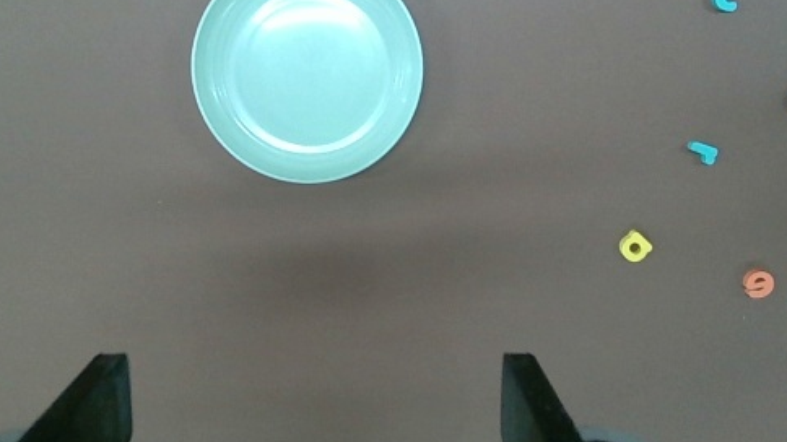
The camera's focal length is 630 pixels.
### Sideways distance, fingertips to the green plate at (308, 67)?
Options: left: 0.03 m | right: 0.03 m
left: 0.03 m

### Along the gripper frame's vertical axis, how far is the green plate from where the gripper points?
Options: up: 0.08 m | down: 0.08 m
up: 0.08 m

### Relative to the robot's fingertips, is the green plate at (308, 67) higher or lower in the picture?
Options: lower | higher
higher

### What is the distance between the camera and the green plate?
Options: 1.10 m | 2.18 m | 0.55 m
0.55 m

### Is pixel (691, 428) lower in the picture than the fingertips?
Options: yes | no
yes

